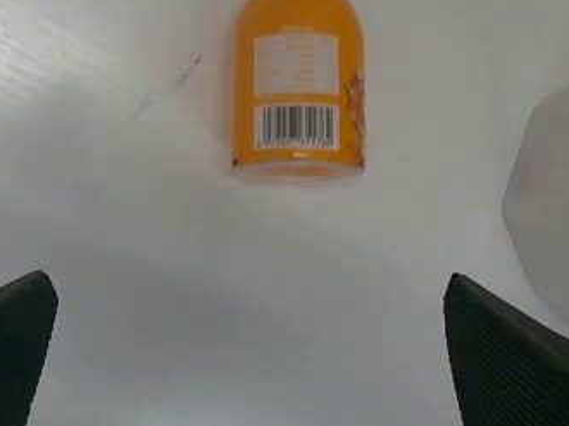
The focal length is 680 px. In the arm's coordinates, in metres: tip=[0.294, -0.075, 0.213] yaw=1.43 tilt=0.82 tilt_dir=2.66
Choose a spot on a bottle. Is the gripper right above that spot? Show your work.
Bottle: pixel (297, 92)
Spot straight below the gripper: (124, 197)
Offset right in the picture: about 0.065 m
Offset up in the picture: about 0.051 m
Picture right, in the arm's axes = (cos(yaw), sin(yaw)) = (cos(1.43), sin(1.43)) = (0.140, 0.990)
Picture up, in the arm's axes = (-sin(yaw), cos(yaw)) = (-0.990, 0.140)
Move = offset right * picture right + offset up * picture up = 0.065 * (0.140, 0.990) + 0.051 * (-0.990, 0.140) = (-0.041, 0.071) m
New position = tip + move = (0.294, -0.075) + (-0.041, 0.071) = (0.253, -0.004) m
Distance to move = sqrt((-0.041)^2 + 0.071^2) = 0.082 m
Lined up (within 0.02 m)? 0.082 >= 0.02, so no
